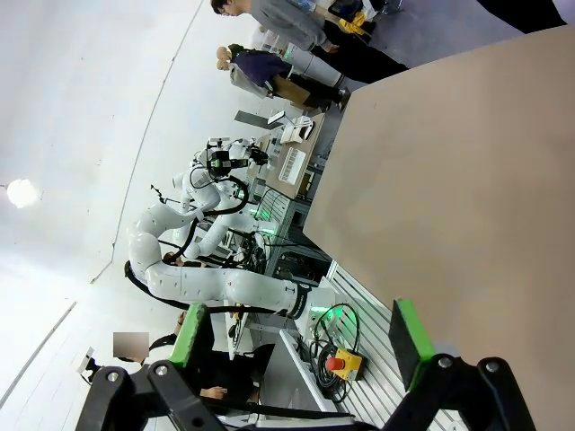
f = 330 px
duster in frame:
No
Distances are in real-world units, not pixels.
point 443,248 distance from point 305,191:
1817 mm
